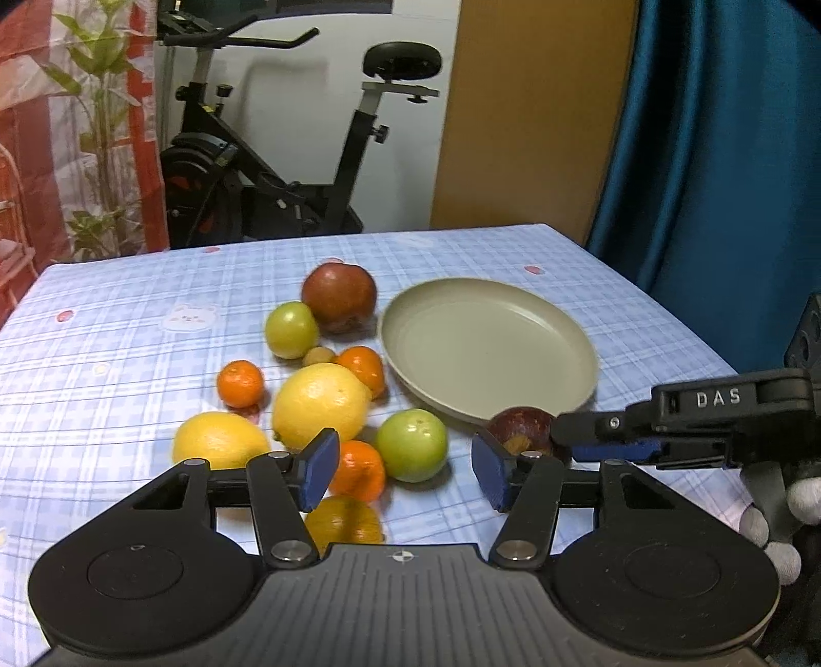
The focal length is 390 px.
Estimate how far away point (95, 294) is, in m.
0.375
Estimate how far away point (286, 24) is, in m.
0.962
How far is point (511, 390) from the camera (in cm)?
32.2
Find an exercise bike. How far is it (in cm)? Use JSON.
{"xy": [223, 193], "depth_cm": 108.5}
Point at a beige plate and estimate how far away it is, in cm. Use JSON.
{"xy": [477, 348], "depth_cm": 36.2}
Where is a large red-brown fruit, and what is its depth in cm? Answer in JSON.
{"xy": [340, 293], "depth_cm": 33.0}
